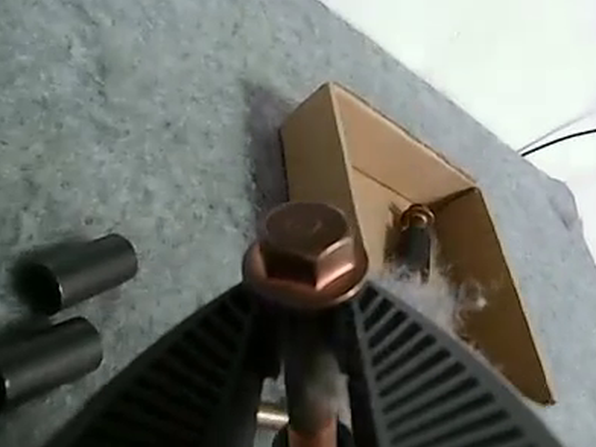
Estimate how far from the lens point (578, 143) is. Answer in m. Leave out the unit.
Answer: 0.744
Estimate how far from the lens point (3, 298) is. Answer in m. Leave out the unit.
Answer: 0.203
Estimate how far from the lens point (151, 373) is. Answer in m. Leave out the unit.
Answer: 0.104
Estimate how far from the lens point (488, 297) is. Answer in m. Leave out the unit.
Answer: 0.412
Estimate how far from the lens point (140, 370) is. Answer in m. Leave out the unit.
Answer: 0.105
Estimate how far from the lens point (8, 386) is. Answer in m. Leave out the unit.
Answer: 0.187
